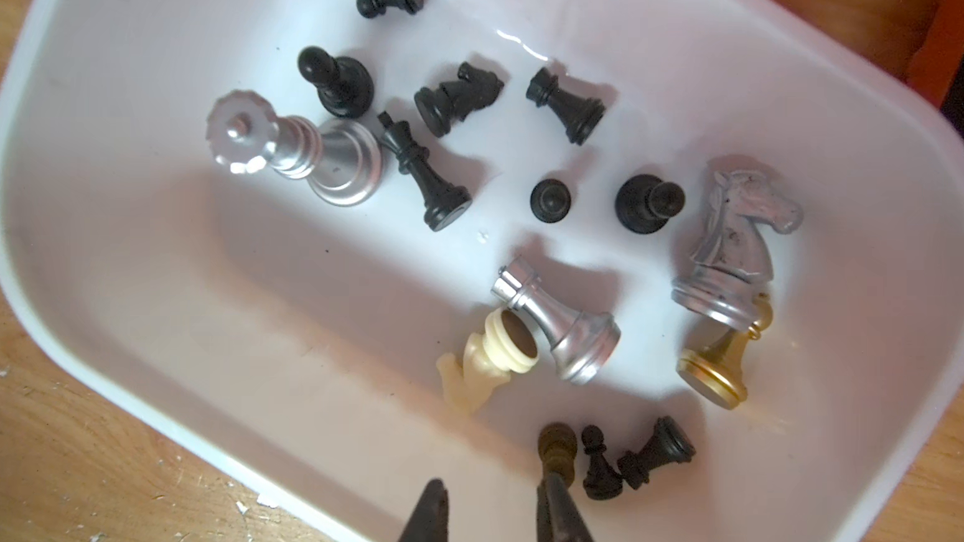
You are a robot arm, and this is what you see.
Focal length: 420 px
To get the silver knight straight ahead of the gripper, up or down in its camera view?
Up
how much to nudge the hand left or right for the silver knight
Right 8.2 cm
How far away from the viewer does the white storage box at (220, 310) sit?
About 16.2 cm
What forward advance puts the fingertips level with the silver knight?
About 7.1 cm
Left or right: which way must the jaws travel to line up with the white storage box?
Left
